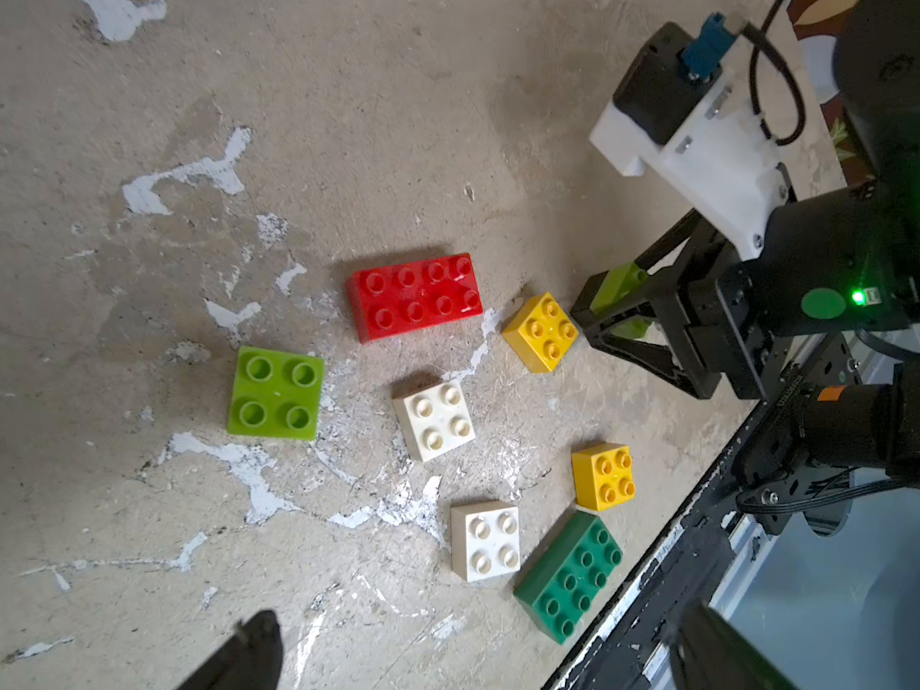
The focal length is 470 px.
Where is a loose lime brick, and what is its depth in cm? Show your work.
Pixel: (274, 394)
Opposite edges: (271, 437), (281, 352)
Size in the image = √((281 − 271)² + (437 − 352)²) = 86 px
Physical size ≈ 3.1 cm
Depth = focal length × physical size / size in the image = 470 × 3.1 / 86 = 16.9 cm
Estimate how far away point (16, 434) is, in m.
0.174
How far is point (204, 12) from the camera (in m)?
0.214
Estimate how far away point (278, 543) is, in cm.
21.5
